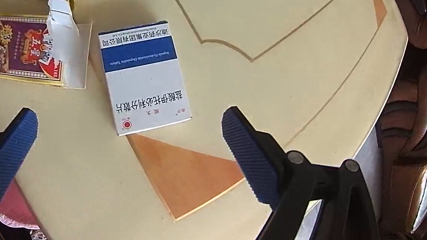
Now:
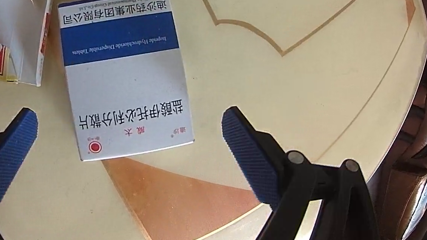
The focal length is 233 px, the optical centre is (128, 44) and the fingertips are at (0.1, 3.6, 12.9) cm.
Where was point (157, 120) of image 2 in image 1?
[166, 104]
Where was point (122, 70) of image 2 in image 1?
[142, 73]
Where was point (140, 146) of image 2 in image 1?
[156, 122]
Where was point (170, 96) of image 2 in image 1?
[173, 88]
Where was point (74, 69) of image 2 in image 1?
[112, 74]
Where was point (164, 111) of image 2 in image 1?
[170, 98]
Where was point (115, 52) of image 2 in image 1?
[137, 62]
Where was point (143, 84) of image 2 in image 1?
[156, 82]
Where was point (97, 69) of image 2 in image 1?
[126, 74]
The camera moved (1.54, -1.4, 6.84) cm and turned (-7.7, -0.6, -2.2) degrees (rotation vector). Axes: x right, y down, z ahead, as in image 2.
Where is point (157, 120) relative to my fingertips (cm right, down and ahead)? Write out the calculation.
In image 1: (166, 104)
Lens distortion: small
With the camera's turn undone = (166, 104) rotated by (7.7, 0.6, 2.2) degrees = (166, 73)
Shift in y = 73 − 120 = -47 px
Pixels from centre = 73 − 44 = 29 px
Depth = (focal length × move down − pixels from centre × move ahead) / shift = (233 × (-1.4) − 29 × 6.84) / (-47) = (-326.2 − 198.36) / (-47) = -524.56 / (-47) = 11.2 cm
Right of the camera ≈ 1.4 cm
Down from the camera ≈ 3.8 cm
From the fingertips = (right, down, depth) − fingertips = (1.4, 3.8, 11.2) − (0.1, 3.6, 12.9) = (1.3, 0.2, -1.7) cm
Is that point where the fingertips would close? yes
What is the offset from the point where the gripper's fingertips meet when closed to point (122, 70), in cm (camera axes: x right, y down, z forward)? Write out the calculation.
In image 1: (142, 73)
Lens distortion: small
With the camera's turn undone = (142, 73) rotated by (7.7, 0.6, 2.2) degrees = (144, 42)
Shift in y = 42 − 70 = -28 px
Pixels from centre = 42 − 44 = -2 px
Depth = (focal length × move down − pixels from centre × move ahead) / shift = (233 × (-1.4) − (-2) × 6.84) / (-28) = (-326.2 − (-13.68)) / (-28) = -312.52 / (-28) = 11.2 cm
Right of the camera = (x − centre x) × depth / focal length = (122 − 128) × 11.2 / 233 = -0.3 cm
Down from the camera = (y − centre y) × depth / focal length = (70 − 44) × 11.2 / 233 = 1.2 cm
From the fingertips = (right, down, depth) − fingertips = (-0.3, 1.2, 11.2) − (0.1, 3.6, 12.9) = (-0.4, -2.4, -1.7) cm
Is that point where the fingertips would close? no
